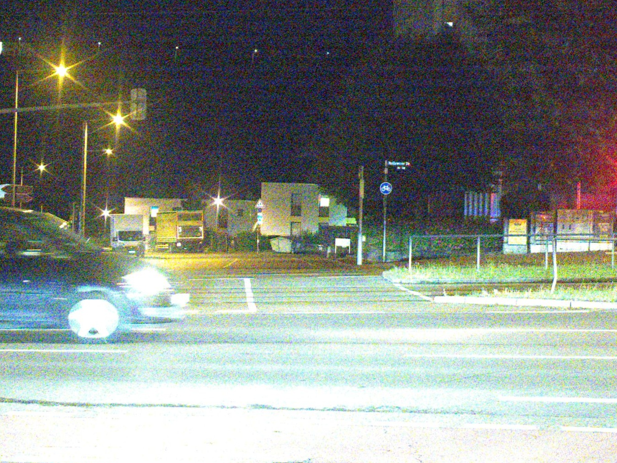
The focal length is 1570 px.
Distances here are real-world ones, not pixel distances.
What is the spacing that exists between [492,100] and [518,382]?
38582 mm

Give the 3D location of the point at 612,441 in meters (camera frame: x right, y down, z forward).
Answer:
(2.16, 1.48, 11.09)

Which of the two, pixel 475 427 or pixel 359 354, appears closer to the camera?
pixel 475 427

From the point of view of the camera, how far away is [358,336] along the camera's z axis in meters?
19.4

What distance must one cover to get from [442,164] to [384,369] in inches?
1678

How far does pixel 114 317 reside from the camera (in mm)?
18298

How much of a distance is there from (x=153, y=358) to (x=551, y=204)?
150 ft

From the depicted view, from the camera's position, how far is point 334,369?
52.3 feet

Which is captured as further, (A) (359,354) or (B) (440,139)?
(B) (440,139)

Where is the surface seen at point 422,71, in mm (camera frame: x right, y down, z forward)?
(4259, -5944, 58508)

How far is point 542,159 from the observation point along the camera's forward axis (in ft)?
172

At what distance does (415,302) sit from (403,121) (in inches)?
1279

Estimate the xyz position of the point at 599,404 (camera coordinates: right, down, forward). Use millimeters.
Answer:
(2472, 1461, 13280)

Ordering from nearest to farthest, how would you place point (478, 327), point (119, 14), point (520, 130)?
point (478, 327), point (119, 14), point (520, 130)

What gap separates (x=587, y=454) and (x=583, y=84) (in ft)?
140

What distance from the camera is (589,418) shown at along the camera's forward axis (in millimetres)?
12444

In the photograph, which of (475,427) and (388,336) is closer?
(475,427)

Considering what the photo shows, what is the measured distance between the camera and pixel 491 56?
59.7 m

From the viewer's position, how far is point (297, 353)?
17.3 m

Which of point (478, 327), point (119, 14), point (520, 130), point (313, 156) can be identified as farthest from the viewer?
point (313, 156)

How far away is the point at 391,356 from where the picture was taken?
1701 centimetres

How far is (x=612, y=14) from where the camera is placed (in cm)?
5316

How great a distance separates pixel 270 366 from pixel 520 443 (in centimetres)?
526
